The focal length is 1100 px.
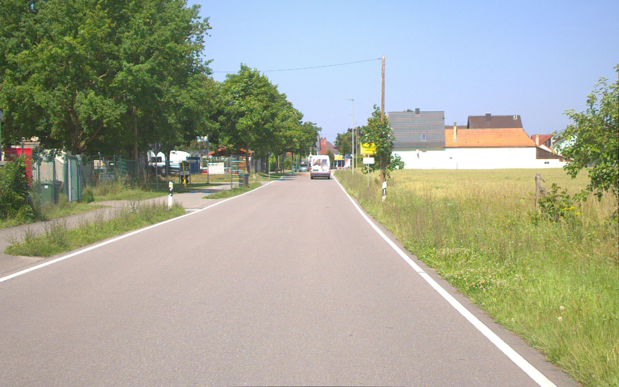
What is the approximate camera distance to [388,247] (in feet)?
69.1

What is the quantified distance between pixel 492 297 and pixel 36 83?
47040mm

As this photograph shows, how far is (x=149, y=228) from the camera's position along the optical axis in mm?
26849

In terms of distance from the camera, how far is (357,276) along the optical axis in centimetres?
1559

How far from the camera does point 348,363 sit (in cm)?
873

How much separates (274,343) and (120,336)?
145 cm

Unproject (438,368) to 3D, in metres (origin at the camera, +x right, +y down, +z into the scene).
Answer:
(1.01, 1.37, 8.50)

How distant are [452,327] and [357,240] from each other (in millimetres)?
12250

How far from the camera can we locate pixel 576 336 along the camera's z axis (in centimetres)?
892

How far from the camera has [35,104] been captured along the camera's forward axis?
2248 inches

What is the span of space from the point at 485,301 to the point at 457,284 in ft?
6.64

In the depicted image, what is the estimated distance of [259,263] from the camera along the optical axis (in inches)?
690

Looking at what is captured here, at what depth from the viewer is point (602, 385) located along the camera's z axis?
301 inches

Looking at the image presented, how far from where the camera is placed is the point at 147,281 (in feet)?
48.5

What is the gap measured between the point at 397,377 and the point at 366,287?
19.7ft

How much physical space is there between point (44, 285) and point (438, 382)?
757 centimetres

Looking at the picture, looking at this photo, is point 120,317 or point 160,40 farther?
point 160,40

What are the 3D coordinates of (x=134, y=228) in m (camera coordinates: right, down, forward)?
(-4.14, 0.91, 26.46)

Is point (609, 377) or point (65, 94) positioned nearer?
point (609, 377)

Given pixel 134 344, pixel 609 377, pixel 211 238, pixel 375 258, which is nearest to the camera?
pixel 609 377

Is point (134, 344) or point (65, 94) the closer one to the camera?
point (134, 344)

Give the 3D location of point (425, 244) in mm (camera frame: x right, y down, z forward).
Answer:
(2163, 1002, 20251)

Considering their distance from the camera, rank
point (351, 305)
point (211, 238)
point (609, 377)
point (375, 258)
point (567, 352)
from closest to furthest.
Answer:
point (609, 377)
point (567, 352)
point (351, 305)
point (375, 258)
point (211, 238)
